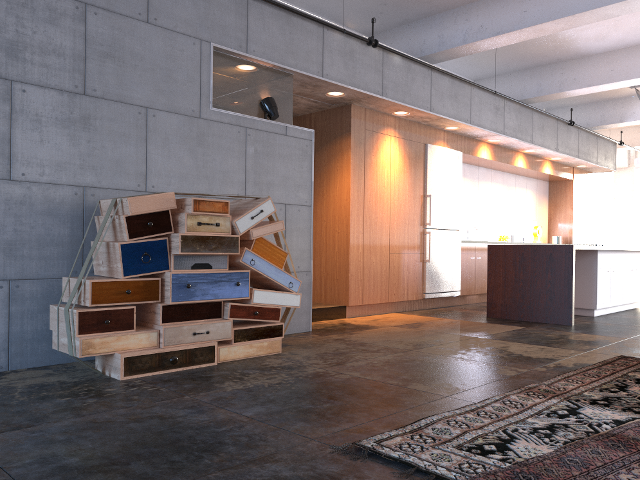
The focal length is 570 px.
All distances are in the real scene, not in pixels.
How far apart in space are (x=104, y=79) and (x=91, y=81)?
11 centimetres

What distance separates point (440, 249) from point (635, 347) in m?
3.65

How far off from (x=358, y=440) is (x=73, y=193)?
299 cm

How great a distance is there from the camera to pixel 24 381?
3.74 meters

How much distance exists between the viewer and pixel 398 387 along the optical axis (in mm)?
3605

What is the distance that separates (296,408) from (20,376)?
2.04 m

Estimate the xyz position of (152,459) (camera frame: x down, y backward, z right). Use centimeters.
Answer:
(91, -236, -69)

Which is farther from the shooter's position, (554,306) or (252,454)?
(554,306)

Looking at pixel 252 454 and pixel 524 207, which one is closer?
pixel 252 454

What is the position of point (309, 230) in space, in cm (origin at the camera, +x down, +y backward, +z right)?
(-10, -606, -11)

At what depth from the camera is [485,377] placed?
3.88m

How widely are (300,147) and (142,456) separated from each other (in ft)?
13.3

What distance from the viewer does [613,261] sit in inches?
311

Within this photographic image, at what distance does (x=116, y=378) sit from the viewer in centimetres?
382

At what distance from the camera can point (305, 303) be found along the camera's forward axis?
6016 mm

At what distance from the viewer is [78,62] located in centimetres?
442

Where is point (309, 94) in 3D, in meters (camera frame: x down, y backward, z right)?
(-1.73, -6.82, -0.12)

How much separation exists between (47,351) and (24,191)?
1.17m

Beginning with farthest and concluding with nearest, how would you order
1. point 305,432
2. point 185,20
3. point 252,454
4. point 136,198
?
point 185,20
point 136,198
point 305,432
point 252,454

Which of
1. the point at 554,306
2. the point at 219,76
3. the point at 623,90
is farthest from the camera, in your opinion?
the point at 623,90

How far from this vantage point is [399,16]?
298 inches

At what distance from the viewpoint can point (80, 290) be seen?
3812 millimetres

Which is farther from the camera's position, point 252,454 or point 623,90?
point 623,90
